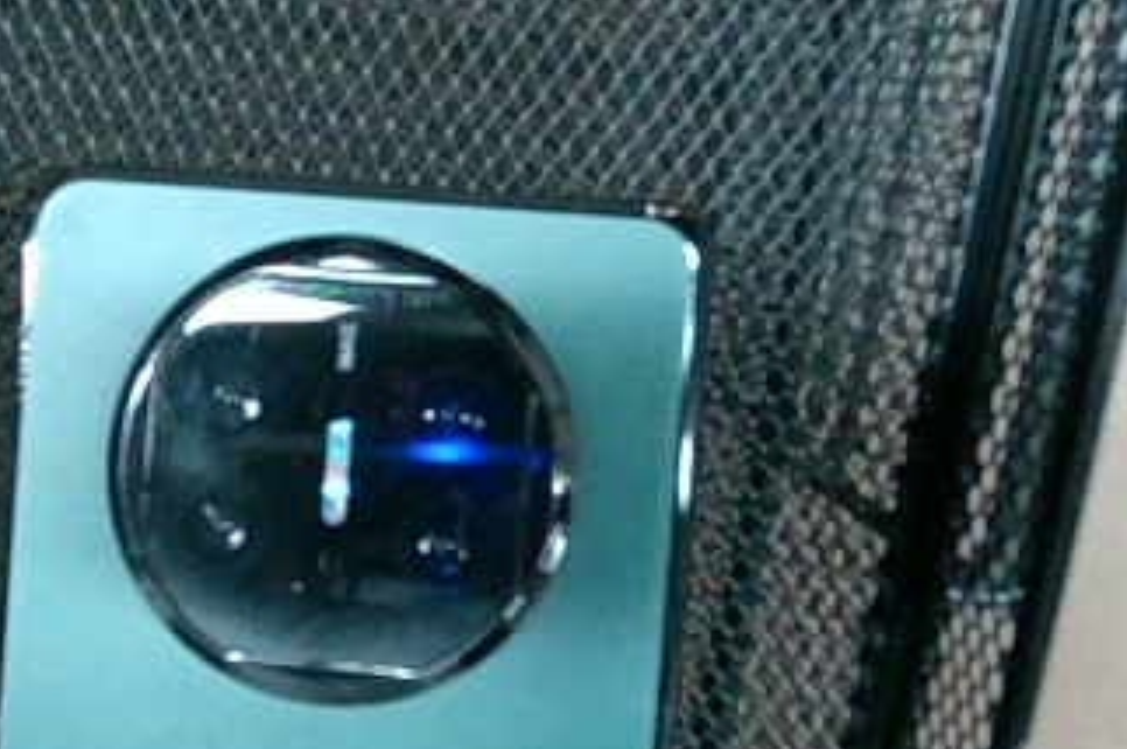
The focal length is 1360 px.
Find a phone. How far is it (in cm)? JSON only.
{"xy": [351, 477], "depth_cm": 13.6}
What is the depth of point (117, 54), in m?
0.27
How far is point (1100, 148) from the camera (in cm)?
13.9
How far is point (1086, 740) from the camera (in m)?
0.31
